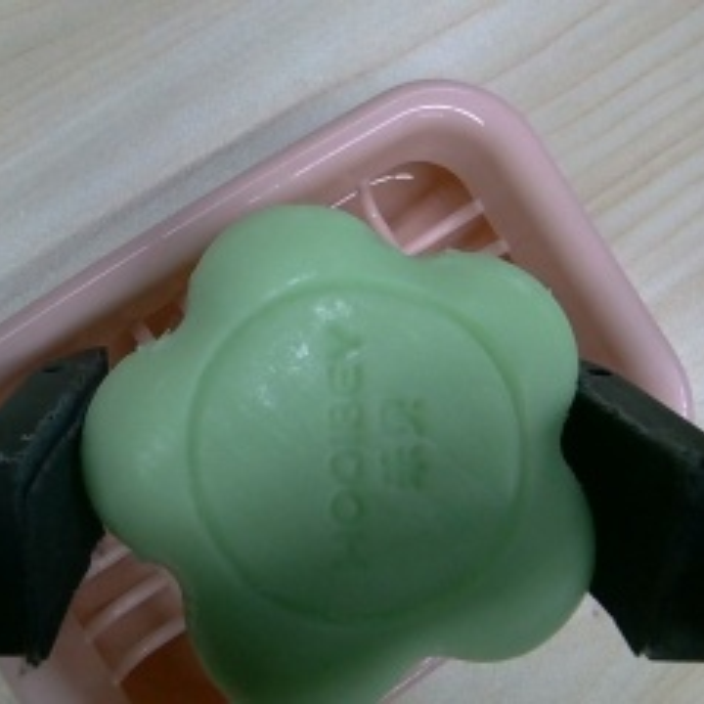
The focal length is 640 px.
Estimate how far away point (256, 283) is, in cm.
7.2
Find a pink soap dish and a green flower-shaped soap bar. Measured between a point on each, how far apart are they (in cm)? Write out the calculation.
Pink soap dish: pixel (432, 162), depth: about 11.8 cm
Green flower-shaped soap bar: pixel (324, 462), depth: about 7.1 cm
Offset in the image plane: about 5.3 cm
Depth offset = 11.8 - 7.1 = 4.7 cm
Total distance = sqrt(offset in the image plane^2 + depth offset^2) = sqrt(5.3^2 + 4.7^2) = 7.1 cm
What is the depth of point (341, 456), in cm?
7.1
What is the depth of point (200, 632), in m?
0.07
